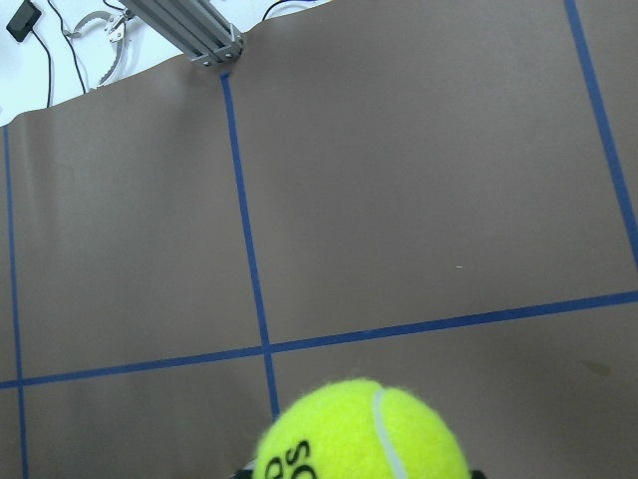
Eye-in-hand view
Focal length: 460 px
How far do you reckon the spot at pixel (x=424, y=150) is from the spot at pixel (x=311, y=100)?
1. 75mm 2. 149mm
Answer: 2. 149mm
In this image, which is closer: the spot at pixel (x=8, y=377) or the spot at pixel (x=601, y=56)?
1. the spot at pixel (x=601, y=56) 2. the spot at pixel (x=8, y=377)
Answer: 1. the spot at pixel (x=601, y=56)
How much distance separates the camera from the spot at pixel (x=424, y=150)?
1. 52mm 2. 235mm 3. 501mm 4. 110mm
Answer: 3. 501mm
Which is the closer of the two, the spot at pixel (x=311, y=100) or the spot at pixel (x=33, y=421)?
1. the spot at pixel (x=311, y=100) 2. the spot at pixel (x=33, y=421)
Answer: 1. the spot at pixel (x=311, y=100)
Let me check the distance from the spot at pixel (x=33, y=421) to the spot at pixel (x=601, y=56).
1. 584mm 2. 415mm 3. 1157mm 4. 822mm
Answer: 4. 822mm
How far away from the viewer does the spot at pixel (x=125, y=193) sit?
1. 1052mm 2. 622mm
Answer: 2. 622mm
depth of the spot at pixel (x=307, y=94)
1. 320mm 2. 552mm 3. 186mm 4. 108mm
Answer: 2. 552mm
